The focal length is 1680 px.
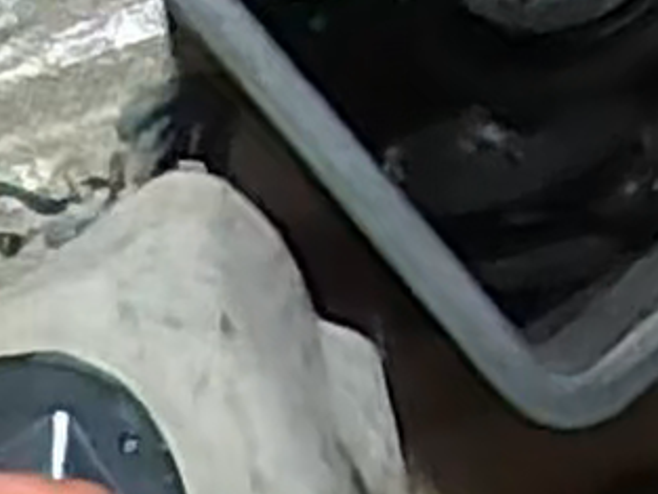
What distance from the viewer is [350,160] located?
0.49m

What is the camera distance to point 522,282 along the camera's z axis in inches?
23.39

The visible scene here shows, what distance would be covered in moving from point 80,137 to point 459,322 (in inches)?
11.31

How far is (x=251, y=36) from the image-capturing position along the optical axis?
49.0cm

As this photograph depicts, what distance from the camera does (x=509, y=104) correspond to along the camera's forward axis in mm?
599

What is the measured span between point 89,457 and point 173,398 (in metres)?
0.03

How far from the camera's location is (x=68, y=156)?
0.73 meters

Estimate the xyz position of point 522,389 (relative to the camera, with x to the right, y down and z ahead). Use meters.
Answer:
(0.055, 0.041, 0.487)

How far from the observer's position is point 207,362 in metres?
0.47

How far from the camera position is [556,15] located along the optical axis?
551mm

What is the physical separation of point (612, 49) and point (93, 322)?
0.20 m

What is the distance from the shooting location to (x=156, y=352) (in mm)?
475

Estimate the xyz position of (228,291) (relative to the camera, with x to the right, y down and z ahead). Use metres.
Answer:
(-0.029, 0.013, 0.481)

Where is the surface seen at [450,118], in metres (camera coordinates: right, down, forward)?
(0.044, -0.046, 0.613)

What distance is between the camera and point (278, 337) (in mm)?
503
